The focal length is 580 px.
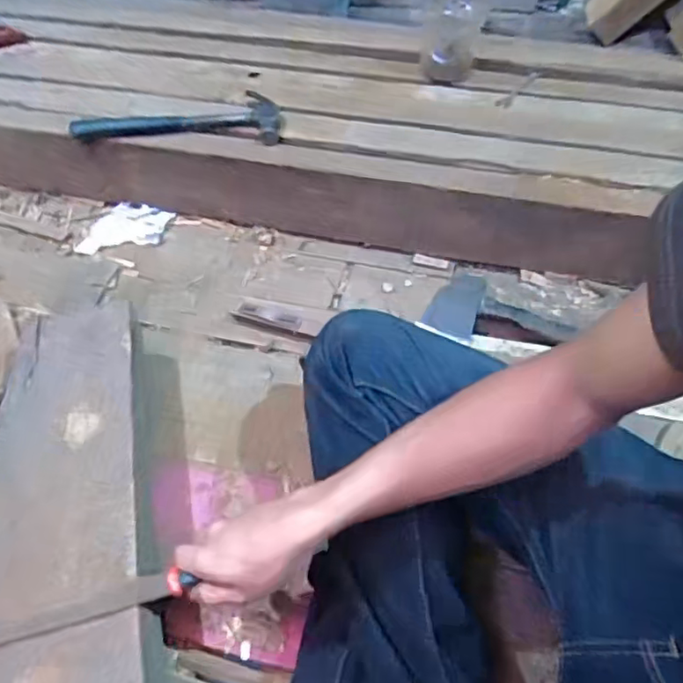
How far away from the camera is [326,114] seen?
3.253ft

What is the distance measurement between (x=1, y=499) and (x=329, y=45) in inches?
41.23

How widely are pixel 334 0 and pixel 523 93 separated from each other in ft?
2.360

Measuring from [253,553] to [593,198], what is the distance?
0.679 metres

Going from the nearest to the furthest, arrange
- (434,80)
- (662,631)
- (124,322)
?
(662,631), (124,322), (434,80)

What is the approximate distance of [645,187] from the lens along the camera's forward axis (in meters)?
0.845

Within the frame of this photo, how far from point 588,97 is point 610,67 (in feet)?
0.527

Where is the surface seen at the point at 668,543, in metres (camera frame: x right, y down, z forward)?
(0.249, 0.154, 0.443)

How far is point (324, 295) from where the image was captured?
89.6 cm

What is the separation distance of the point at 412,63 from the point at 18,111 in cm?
72.0

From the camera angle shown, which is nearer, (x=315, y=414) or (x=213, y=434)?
(x=315, y=414)

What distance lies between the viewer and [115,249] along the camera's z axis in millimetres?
954

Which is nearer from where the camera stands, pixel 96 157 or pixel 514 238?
pixel 514 238

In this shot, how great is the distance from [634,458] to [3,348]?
796 mm

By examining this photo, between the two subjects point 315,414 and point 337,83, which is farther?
point 337,83

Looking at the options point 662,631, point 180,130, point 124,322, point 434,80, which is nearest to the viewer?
point 662,631

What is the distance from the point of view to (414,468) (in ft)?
1.493

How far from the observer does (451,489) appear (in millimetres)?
455

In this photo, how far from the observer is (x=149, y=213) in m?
1.001

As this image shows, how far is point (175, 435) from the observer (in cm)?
72.7

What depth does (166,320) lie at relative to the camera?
854 mm

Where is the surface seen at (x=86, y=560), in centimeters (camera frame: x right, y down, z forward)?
(-23.3, 20.0, 53.2)

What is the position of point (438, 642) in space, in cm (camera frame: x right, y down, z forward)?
(7.8, 24.2, 46.8)
